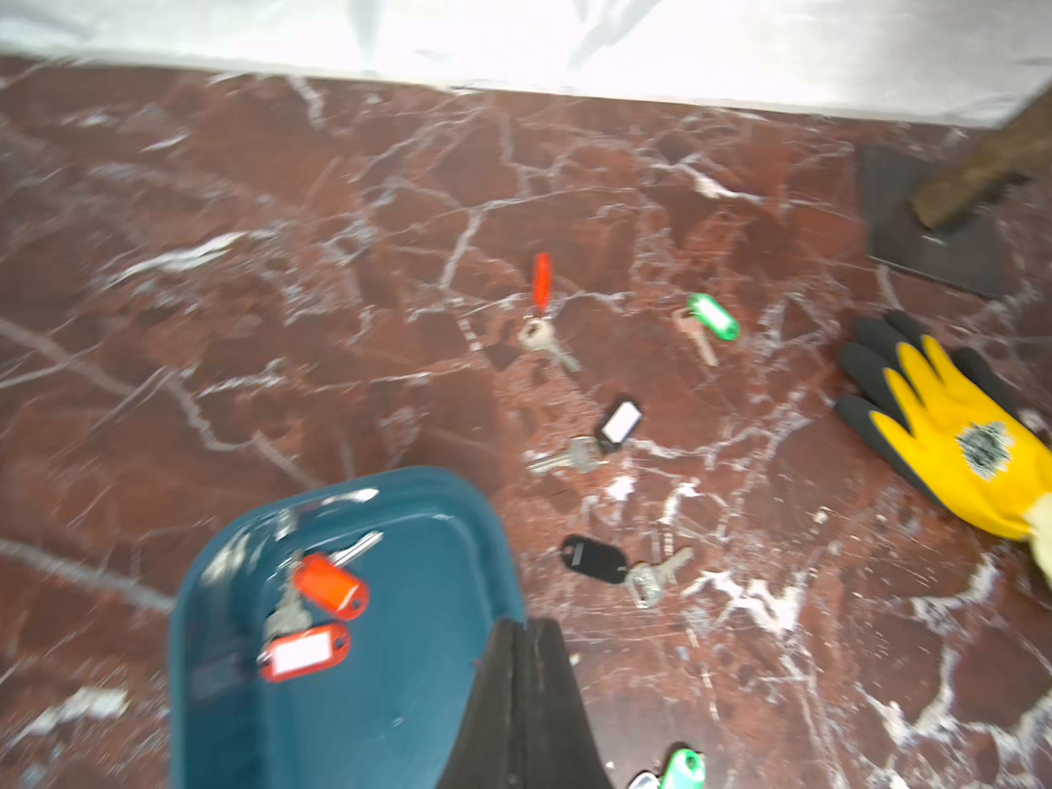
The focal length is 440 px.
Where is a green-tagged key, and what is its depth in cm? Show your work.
Location: (701, 302)
Edge pixels: (691, 295), (736, 337)
Size in the image = √((736 − 691)² + (337 − 295)²) = 62 px
Physical size ≈ 5.0 cm
Distance = focal length × physical size ÷ size in the image = 440 × 5.0 ÷ 62 = 35.5 cm
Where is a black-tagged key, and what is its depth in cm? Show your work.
Location: (591, 557)
Edge pixels: (560, 548), (627, 569)
Size in the image = √((627 − 560)² + (569 − 548)²) = 70 px
Physical size ≈ 4.8 cm
Distance = focal length × physical size ÷ size in the image = 440 × 4.8 ÷ 70 = 30.2 cm
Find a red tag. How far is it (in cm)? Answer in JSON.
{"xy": [543, 256], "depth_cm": 36.4}
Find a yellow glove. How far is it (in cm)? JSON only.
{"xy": [937, 420], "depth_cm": 34.9}
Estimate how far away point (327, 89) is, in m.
0.412
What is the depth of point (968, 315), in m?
0.422
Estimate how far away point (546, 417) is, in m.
0.336
